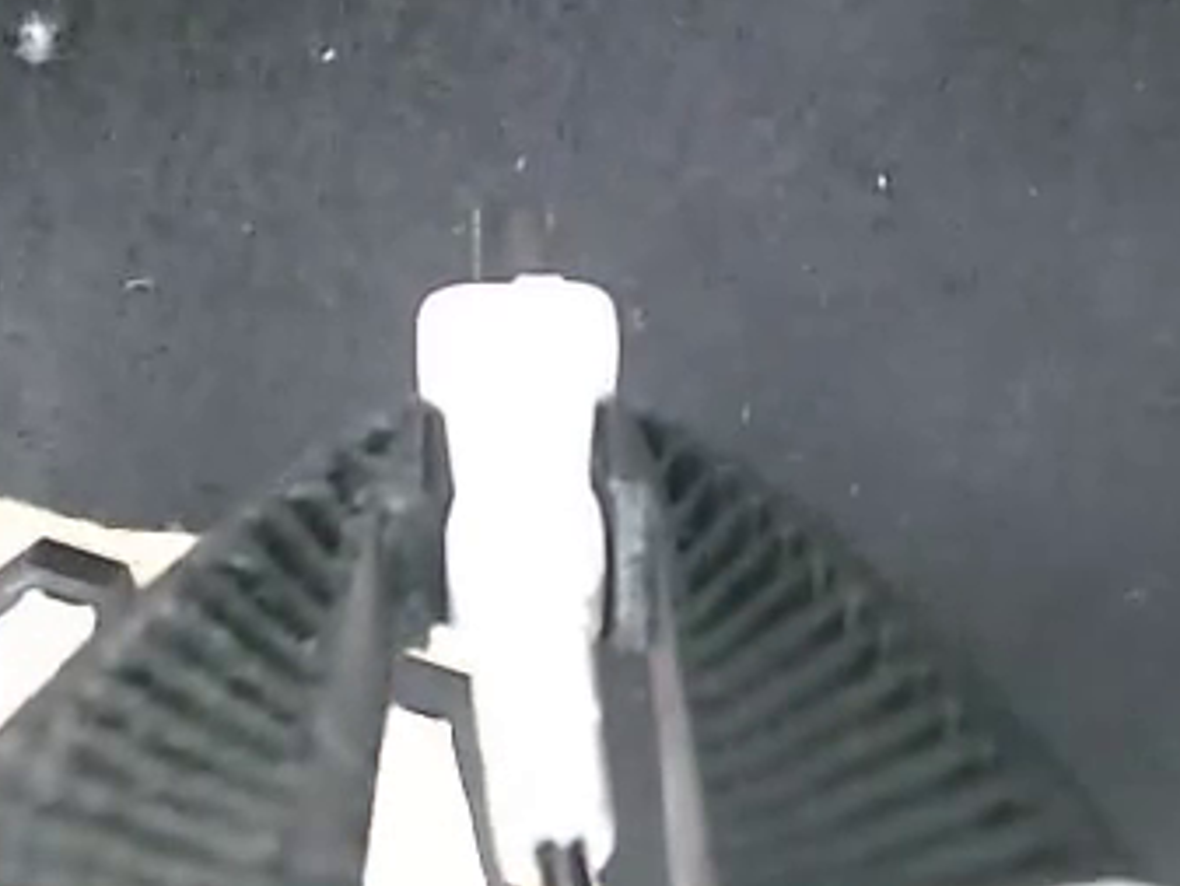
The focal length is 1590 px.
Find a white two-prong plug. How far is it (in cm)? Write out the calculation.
Position in the image: (519, 481)
Opposite edges: (446, 586), (604, 586)
Apparent size = 604 − 446 = 158 px
Real size ≈ 1.2 cm
Distance from the camera = focal length × real size / apparent size = 1590 × 1.2 / 158 = 12.1 cm
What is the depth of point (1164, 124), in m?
0.194
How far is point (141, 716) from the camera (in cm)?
9.3
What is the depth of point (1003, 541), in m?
0.219
